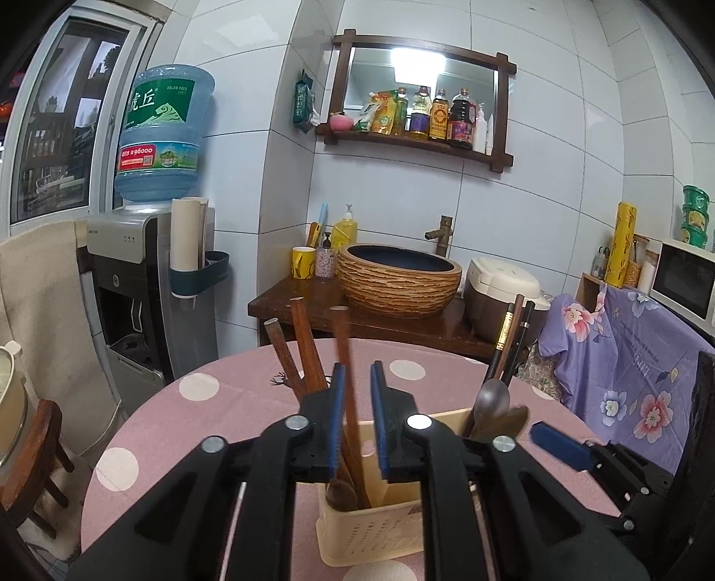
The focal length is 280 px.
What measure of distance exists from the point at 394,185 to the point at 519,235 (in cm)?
56.0

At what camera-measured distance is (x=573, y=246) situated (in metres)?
0.933

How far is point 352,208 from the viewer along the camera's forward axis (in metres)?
1.041

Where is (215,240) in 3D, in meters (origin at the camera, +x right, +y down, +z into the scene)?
(-0.432, -0.180, 0.738)

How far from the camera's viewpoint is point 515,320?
7.80 inches

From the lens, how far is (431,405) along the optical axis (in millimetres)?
420

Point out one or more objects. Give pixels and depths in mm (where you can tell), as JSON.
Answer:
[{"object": "woven basin", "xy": [397, 281], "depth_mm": 667}, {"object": "water dispenser", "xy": [147, 277]}, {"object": "wooden stool", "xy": [31, 451]}, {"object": "rice cooker", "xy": [500, 286], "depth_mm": 591}, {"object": "wooden handle", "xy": [346, 380]}]

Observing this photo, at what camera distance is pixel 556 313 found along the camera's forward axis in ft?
2.125

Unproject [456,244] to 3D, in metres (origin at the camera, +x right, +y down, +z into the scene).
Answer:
(0.394, -0.221, 1.031)

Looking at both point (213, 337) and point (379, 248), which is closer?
point (213, 337)

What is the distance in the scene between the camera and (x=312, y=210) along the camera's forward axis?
1.063 m

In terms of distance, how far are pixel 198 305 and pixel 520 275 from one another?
0.900m

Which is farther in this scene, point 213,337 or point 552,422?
point 213,337

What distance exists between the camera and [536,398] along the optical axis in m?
0.440

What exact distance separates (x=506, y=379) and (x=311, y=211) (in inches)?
40.21

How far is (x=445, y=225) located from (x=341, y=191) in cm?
42.4

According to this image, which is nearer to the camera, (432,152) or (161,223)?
(161,223)

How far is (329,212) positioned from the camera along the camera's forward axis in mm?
1058
